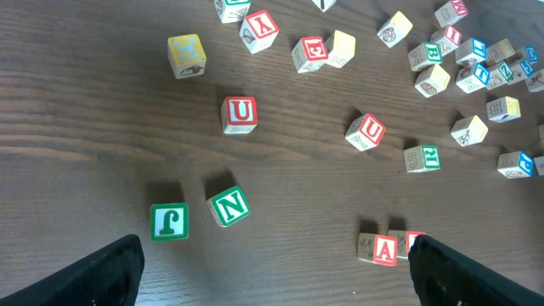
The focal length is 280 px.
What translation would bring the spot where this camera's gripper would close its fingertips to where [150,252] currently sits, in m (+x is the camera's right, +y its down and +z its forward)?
(-0.111, 0.056, 0.155)

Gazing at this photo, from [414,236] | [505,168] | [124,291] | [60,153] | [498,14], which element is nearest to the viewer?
[124,291]

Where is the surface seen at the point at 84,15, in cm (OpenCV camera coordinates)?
(-19.0, -13.9, 27.4)

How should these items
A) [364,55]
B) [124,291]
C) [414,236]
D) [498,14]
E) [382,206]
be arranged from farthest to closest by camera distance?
[498,14]
[364,55]
[382,206]
[414,236]
[124,291]

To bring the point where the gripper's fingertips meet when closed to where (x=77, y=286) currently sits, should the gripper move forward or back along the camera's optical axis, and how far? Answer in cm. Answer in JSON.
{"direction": "back", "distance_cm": 2.7}

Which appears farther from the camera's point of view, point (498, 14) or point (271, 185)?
point (498, 14)

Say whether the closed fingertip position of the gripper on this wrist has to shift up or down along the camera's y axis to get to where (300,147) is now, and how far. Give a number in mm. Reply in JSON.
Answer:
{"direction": "up", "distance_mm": 41}

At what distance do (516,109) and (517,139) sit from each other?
67mm

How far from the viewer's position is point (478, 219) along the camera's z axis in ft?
1.30

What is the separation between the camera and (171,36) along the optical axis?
0.985 ft

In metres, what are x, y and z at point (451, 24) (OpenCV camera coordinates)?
(0.296, -0.216, 0.455)

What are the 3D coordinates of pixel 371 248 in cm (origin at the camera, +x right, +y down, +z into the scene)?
(10.6, 10.3, 30.0)

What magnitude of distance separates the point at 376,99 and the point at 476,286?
345 mm

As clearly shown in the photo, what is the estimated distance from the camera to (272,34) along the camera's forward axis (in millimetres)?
308

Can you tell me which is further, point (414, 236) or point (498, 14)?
point (498, 14)

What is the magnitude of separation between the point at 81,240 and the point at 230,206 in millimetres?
130

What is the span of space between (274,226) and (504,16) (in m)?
0.62

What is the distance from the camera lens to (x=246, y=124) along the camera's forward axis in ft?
0.90

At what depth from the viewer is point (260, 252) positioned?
0.928 feet

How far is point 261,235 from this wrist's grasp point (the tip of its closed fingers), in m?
0.20

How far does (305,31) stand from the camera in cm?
36.3

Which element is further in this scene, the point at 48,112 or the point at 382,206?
the point at 382,206

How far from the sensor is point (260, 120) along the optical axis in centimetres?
31.4

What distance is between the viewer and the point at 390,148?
0.37 m

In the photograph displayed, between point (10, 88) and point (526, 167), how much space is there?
0.64 m

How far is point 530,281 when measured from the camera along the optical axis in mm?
405

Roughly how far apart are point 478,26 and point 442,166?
0.30 meters
